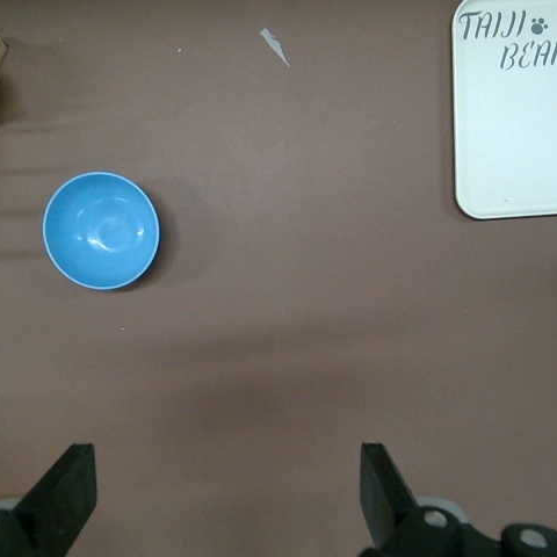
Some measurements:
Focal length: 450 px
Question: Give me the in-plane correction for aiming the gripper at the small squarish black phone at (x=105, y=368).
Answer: Not visible.

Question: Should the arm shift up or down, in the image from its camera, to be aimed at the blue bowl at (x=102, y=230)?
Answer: Up.

